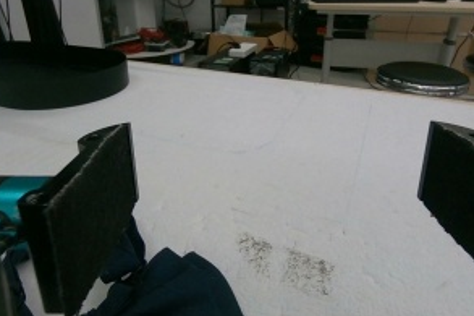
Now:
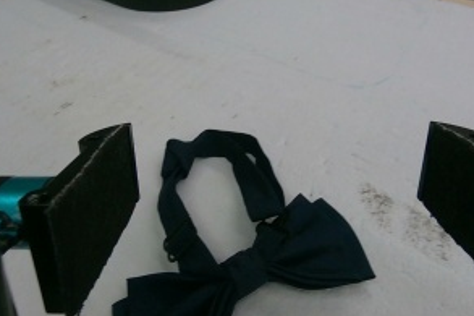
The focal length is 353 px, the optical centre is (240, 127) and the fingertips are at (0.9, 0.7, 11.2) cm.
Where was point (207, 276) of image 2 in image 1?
out of view
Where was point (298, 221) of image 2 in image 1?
[161, 275]
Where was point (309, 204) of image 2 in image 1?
[179, 260]
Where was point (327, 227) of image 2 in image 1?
[197, 279]
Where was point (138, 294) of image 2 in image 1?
out of view
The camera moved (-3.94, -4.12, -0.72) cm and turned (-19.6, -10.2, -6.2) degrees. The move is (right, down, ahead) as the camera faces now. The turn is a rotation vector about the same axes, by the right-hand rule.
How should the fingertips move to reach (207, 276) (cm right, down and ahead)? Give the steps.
Same point in image 1: out of view, so can't triangulate
Depth by eye: about 15.2 cm
Right of the camera = (x - centre x) * depth / focal length = (207 - 240) * 15.2 / 353 = -1.4 cm
Down from the camera = (y - centre y) * depth / focal length = (276 - 127) * 15.2 / 353 = 6.4 cm
From the fingertips = (right, down, depth) - fingertips = (-1.4, 6.4, 15.2) - (0.9, 0.7, 11.2) = (-2.3, 5.7, 4.0) cm
Between the fingers? no
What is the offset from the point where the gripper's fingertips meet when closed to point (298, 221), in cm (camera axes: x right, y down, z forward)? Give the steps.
Same point in image 1: (161, 275)
Lens distortion: small
Corrected for the turn = (161, 275) rotated by (19.6, 10.2, 6.2) degrees = (221, 139)
Parallax in y = 139 - 221 = -82 px
Pixels from centre = 139 - 127 = 12 px
Depth = (focal length * move down - pixels from centre * move ahead) / parallax = (353 * (-4.12) - 12 * (-0.72)) / (-82) = (-1454.36 - (-8.64)) / (-82) = -1445.72 / (-82) = 17.6 cm
Right of the camera = (x - centre x) * depth / focal length = (298 - 240) * 17.6 / 353 = 2.9 cm
Down from the camera = (y - centre y) * depth / focal length = (221 - 127) * 17.6 / 353 = 4.7 cm
From the fingertips = (right, down, depth) - fingertips = (2.9, 4.7, 17.6) - (0.9, 0.7, 11.2) = (2.0, 4.0, 6.4) cm
Between the fingers? no
